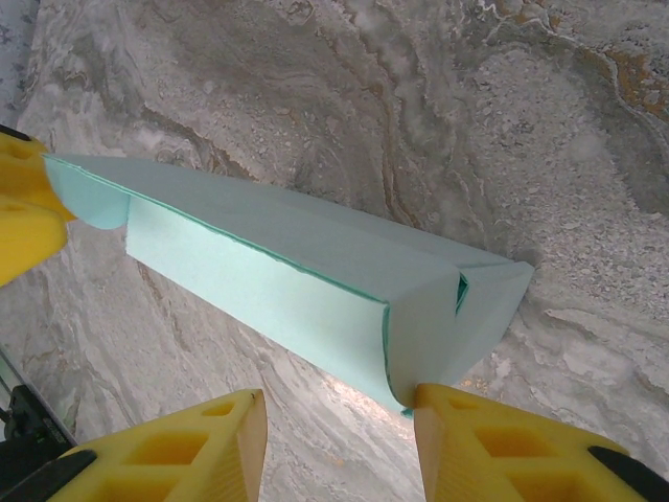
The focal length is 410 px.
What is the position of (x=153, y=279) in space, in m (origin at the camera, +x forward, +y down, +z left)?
(0.345, 0.024, 0.155)

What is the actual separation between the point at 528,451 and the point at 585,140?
6.11 inches

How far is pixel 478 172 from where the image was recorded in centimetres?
20.2

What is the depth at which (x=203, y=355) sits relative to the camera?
30.7cm

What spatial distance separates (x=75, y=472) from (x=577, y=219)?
7.56 inches

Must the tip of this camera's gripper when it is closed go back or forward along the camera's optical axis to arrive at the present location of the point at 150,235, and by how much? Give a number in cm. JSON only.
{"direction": "forward", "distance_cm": 7.0}

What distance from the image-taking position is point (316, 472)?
0.247 metres

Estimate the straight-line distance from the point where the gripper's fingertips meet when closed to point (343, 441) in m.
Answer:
0.163

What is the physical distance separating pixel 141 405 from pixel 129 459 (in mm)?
330

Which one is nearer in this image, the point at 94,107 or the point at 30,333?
the point at 94,107

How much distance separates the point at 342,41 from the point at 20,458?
0.478 metres

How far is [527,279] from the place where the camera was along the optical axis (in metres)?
0.178

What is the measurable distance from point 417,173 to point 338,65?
90mm

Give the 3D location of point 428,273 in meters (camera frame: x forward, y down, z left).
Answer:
(0.097, 0.005, -0.022)

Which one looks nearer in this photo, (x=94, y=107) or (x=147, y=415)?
(x=147, y=415)

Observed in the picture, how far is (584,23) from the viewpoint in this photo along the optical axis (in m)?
0.179

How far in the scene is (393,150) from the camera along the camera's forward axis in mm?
227

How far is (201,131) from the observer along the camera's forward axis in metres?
0.319

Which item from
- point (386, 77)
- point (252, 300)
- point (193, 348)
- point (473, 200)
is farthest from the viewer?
point (193, 348)

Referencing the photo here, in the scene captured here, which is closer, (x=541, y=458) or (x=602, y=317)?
(x=541, y=458)

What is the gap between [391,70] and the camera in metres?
0.230

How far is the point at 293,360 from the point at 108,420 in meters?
0.235

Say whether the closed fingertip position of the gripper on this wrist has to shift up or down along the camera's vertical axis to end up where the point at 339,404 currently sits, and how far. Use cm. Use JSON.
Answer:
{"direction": "down", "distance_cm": 5.5}

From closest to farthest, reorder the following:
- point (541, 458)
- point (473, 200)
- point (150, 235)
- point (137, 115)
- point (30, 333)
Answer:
point (541, 458)
point (150, 235)
point (473, 200)
point (137, 115)
point (30, 333)

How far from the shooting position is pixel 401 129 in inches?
8.86

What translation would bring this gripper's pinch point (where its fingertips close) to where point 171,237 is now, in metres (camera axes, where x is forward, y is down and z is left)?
(0.057, -0.040, 0.062)

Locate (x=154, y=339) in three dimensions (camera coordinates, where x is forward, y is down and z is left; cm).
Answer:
(34.1, 7.4, 15.3)
